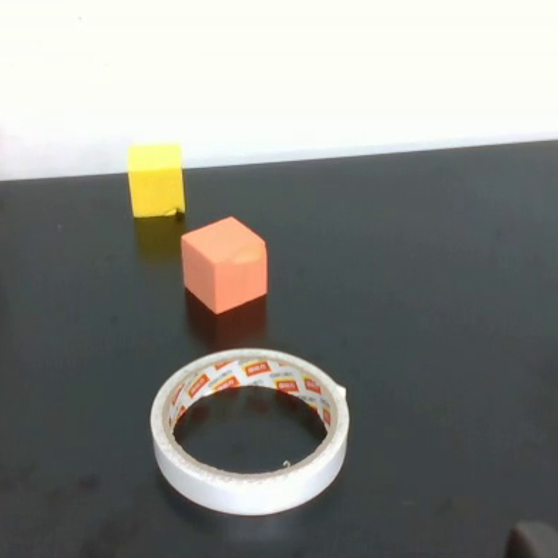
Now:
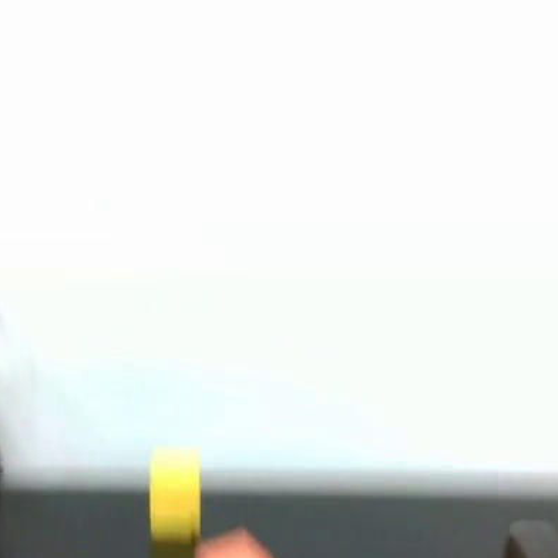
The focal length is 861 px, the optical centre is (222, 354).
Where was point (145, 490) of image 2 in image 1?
[124, 173]
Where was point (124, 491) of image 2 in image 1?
[101, 176]
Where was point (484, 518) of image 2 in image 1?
[485, 168]
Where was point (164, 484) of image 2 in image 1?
[141, 162]
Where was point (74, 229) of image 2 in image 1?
out of view
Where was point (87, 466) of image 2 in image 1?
[59, 153]
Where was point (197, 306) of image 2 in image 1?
out of view
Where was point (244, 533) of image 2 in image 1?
[231, 206]
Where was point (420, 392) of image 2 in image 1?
[416, 33]
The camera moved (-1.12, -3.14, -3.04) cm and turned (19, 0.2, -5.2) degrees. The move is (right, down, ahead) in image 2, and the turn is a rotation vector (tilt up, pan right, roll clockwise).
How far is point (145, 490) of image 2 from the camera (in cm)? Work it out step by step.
Match in image 1: (124, 173)
Lens distortion: small
Corrected for the turn = (124, 173) rotated by (-19, -0.2, 5.2) degrees = (126, 453)
Parallax in y = 453 − 490 = -37 px
Pixels from centre = 453 − 354 = 99 px
Depth = (focal length × move down − pixels from centre × move ahead) / parallax = (861 × (-3.14) − 99 × (-3.04)) / (-37) = (-2703.54 − (-300.96)) / (-37) = -2402.58 / (-37) = 64.9 cm
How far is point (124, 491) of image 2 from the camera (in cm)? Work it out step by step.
Match in image 1: (101, 176)
Lens distortion: small
Corrected for the turn = (101, 176) rotated by (-19, -0.2, 5.2) degrees = (103, 454)
Parallax in y = 454 − 491 = -37 px
Pixels from centre = 454 − 354 = 100 px
Depth = (focal length × move down − pixels from centre × move ahead) / parallax = (861 × (-3.14) − 100 × (-3.04)) / (-37) = (-2703.54 − (-304)) / (-37) = -2399.54 / (-37) = 64.9 cm
